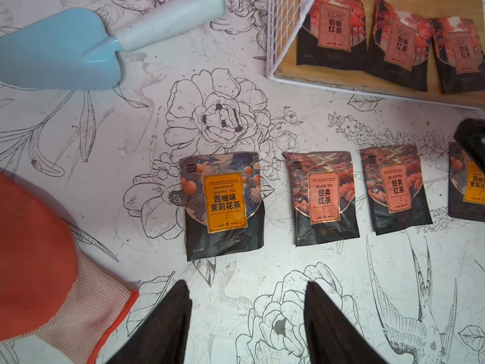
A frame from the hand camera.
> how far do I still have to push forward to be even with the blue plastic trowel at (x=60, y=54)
144 millimetres.
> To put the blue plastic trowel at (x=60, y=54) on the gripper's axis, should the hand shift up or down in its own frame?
Up.
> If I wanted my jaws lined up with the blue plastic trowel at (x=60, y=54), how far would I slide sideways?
164 millimetres left.
